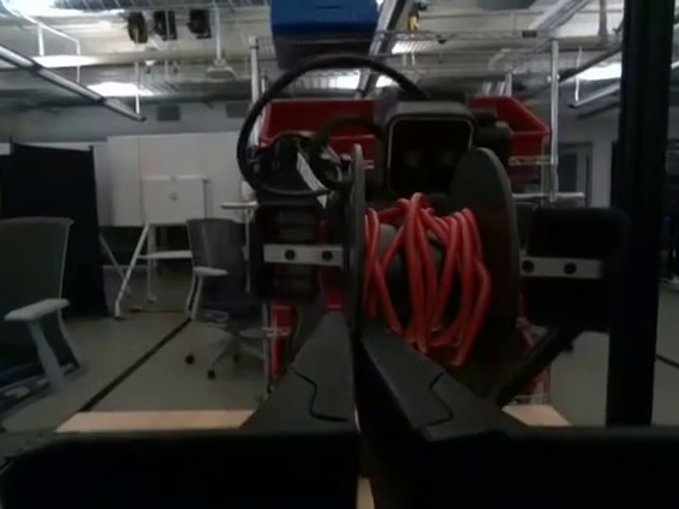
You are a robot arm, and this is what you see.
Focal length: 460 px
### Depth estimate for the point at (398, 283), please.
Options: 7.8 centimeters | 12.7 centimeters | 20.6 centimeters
12.7 centimeters

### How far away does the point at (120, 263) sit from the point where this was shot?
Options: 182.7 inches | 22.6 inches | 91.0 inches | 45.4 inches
182.7 inches

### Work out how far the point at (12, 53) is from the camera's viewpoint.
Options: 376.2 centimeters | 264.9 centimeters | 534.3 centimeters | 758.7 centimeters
376.2 centimeters

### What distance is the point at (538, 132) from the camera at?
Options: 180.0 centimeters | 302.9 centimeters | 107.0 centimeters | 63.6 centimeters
180.0 centimeters

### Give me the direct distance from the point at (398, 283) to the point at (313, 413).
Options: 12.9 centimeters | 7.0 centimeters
7.0 centimeters

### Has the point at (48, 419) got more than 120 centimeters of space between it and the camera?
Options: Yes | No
Yes

